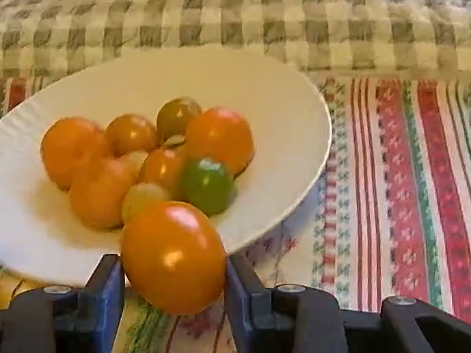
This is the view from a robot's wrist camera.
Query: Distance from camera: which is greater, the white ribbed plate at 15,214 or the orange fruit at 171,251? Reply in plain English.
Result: The white ribbed plate is deeper.
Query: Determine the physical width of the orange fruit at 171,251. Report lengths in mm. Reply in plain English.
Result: That'd be about 29 millimeters.
